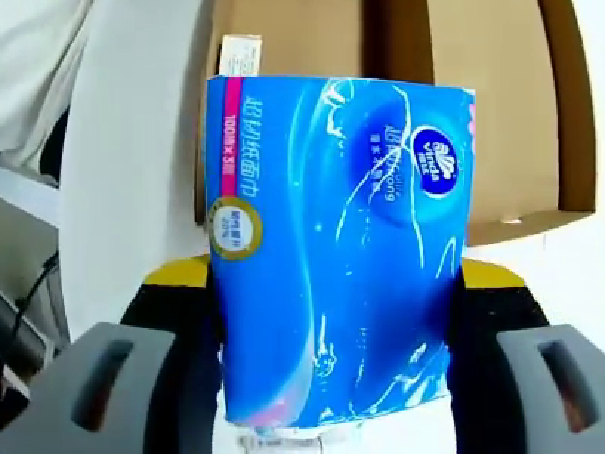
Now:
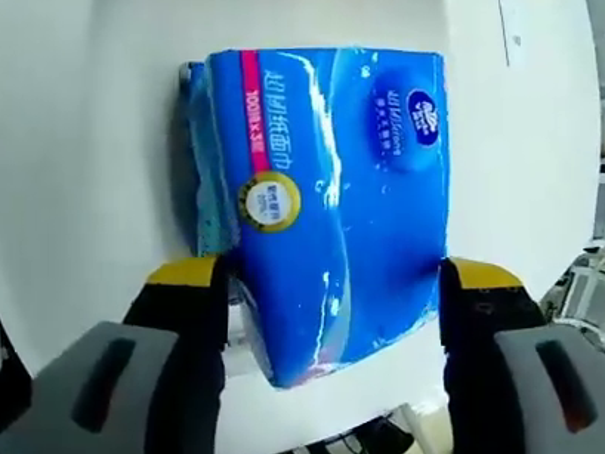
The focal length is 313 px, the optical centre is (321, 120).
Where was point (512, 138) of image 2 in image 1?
hidden
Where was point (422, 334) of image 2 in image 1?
[412, 448]
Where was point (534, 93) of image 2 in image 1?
[569, 256]
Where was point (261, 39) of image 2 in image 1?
hidden
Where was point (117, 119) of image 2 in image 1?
hidden
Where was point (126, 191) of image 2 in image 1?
hidden
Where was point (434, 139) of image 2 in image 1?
moved
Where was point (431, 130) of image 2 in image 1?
moved
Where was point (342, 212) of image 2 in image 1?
moved
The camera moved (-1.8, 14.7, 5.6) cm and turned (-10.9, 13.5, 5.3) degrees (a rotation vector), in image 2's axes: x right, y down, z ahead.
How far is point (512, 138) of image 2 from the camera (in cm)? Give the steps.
Match in image 1: hidden, so can't triangulate
Depth ≈ 36.3 cm
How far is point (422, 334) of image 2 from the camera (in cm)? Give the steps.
Match in image 1: (412, 448)
Lens distortion: too large to triangulate
Depth ≈ 28.7 cm
